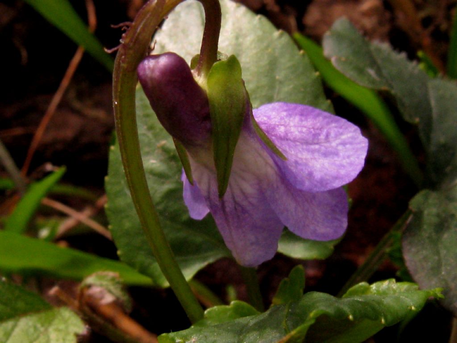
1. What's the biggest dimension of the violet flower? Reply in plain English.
Approximately 18 millimeters.
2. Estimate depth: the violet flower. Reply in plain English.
It's roughly 60 millimeters from the lens.
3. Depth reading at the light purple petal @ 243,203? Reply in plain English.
It's about 61 millimeters away.
